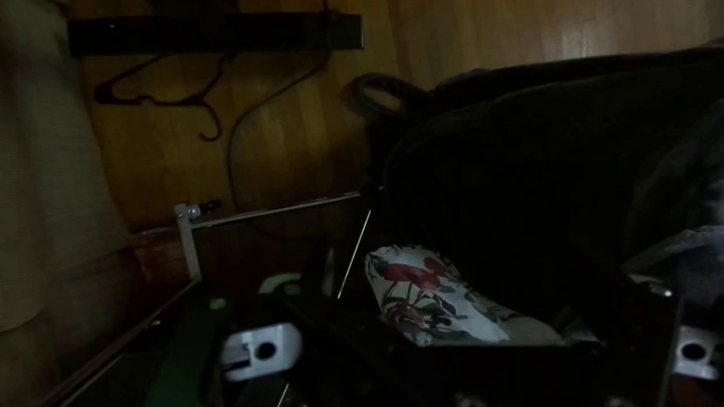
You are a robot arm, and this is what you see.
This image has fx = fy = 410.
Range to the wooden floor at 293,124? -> 105.5 cm.
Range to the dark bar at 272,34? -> 90.4 cm.
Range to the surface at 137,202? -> 104.3 cm.
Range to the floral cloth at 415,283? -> 40.1 cm.
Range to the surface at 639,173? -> 39.6 cm.
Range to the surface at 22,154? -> 70.8 cm.
